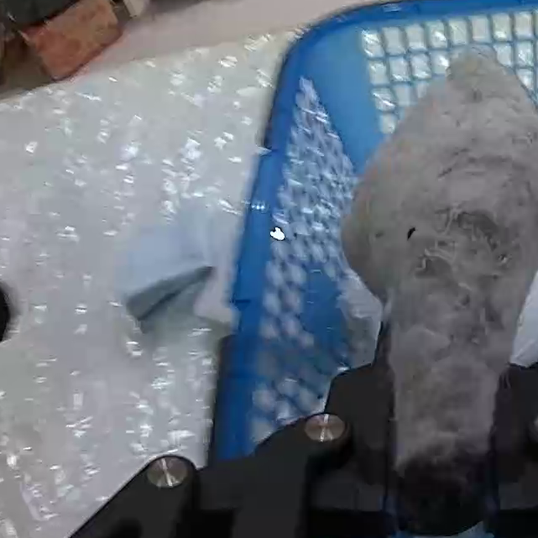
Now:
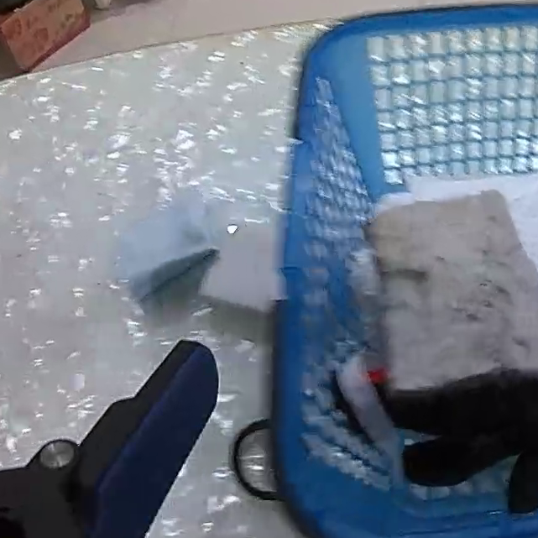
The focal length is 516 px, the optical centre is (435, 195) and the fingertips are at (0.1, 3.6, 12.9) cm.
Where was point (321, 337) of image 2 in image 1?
[291, 372]
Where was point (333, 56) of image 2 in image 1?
[321, 53]
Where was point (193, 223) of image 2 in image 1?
[193, 238]
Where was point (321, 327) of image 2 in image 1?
[302, 358]
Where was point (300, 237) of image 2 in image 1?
[263, 259]
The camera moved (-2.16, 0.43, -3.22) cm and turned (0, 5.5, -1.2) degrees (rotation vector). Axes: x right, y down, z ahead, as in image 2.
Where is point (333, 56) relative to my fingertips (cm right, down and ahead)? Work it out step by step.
Same point in image 1: (321, 53)
Lens distortion: small
With the camera's turn undone = (321, 53) rotated by (0, -5.5, 1.2) degrees = (271, 46)
Shift in x = 271 - 333 = -62 px
Pixels from centre = 271 - 435 = -164 px
Depth = (focal length * move right - pixels from centre * move ahead) / shift = (516 * (-2.16) - (-164) * (-3.22)) / (-62) = (-1114.56 - 528.08) / (-62) = -1642.64 / (-62) = 26.5 cm
Right of the camera ≈ -5.4 cm
Down from the camera ≈ -7.4 cm
From the fingertips = (right, down, depth) - fingertips = (-5.4, -7.4, 26.5) - (0.1, 3.6, 12.9) = (-5.5, -11.0, 13.6) cm
Between the fingers? no
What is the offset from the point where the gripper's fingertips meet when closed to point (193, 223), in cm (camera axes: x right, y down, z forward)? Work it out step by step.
Same point in image 1: (193, 238)
Lens distortion: significant, but it mostly cancels in the depth
With the camera's turn undone = (193, 238) rotated by (0, -5.5, 1.2) degrees = (129, 234)
Shift in x = 129 - 193 = -64 px
Pixels from centre = 129 - 435 = -306 px
Depth = (focal length * move right - pixels from centre * move ahead) / shift = (516 * (-2.16) - (-306) * (-3.22)) / (-64) = (-1114.56 - 985.32) / (-64) = -2099.88 / (-64) = 32.8 cm
Right of the camera ≈ -16.7 cm
Down from the camera ≈ 2.0 cm
From the fingertips = (right, down, depth) - fingertips = (-16.7, 2.0, 32.8) - (0.1, 3.6, 12.9) = (-16.8, -1.6, 19.9) cm
Between the fingers? no
